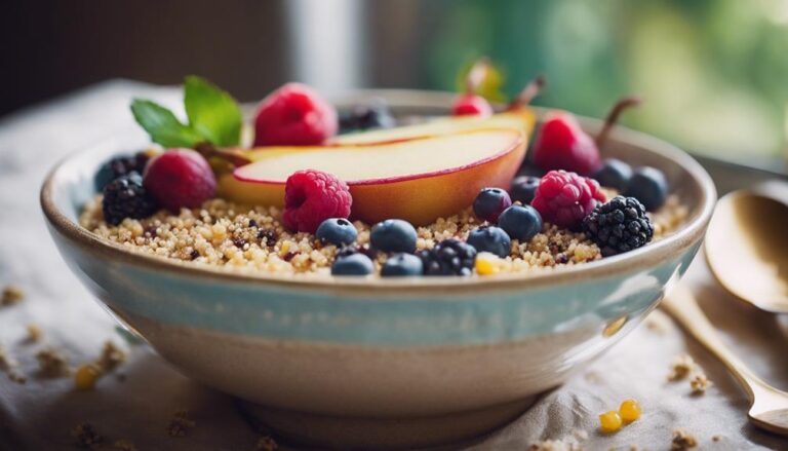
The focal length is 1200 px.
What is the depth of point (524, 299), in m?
0.270
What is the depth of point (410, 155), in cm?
34.1
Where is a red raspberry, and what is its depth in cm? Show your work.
Location: (294, 118)
Edges: (254, 121), (336, 114)
Span in the image = √((336 − 254)² + (121 − 114)²) = 82 px
True span ≈ 2.6 cm
Depth = focal length × true span ÷ span in the image = 1200 × 2.6 ÷ 82 = 38.0 cm
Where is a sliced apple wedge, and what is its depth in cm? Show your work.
Location: (390, 172)
Edges: (220, 182), (519, 165)
Span in the image = √((519 − 220)² + (182 − 165)²) = 299 px
True span ≈ 8.3 cm
Depth = focal length × true span ÷ span in the image = 1200 × 8.3 ÷ 299 = 33.3 cm
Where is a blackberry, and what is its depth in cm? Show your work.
Location: (619, 226)
Edges: (583, 229), (651, 223)
Span in the image = √((651 − 583)² + (229 − 223)²) = 68 px
True span ≈ 1.7 cm
Depth = focal length × true span ÷ span in the image = 1200 × 1.7 ÷ 68 = 30.0 cm
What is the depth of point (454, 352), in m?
0.273
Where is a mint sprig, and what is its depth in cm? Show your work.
Location: (200, 115)
Edges: (134, 118), (240, 116)
Span in the image = √((240 − 134)² + (118 − 116)²) = 106 px
True span ≈ 3.3 cm
Depth = focal length × true span ÷ span in the image = 1200 × 3.3 ÷ 106 = 37.4 cm
